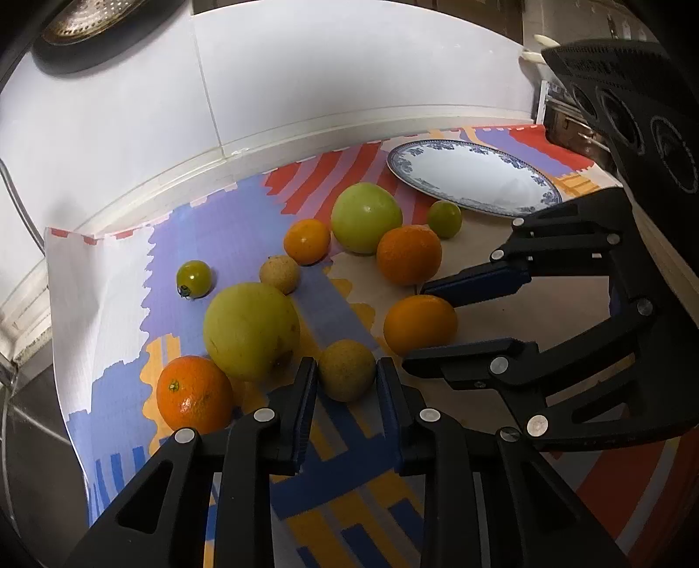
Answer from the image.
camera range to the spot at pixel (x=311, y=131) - 30.2 cm
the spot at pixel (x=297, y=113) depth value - 27.9 cm
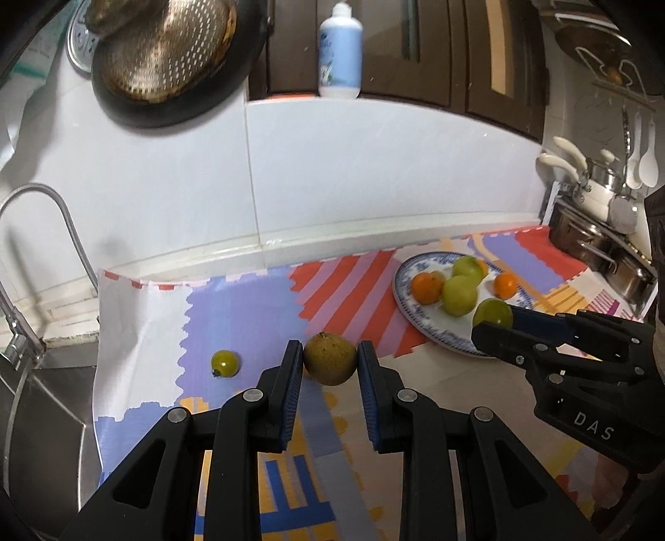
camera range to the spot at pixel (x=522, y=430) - 16.4 cm
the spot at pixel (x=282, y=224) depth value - 35.5 cm
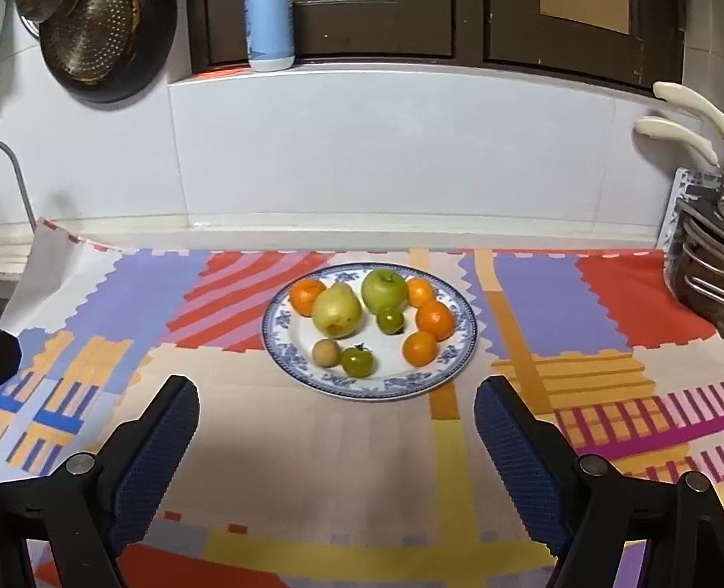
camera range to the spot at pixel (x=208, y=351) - 39.3 cm
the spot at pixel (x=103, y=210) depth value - 53.2 cm
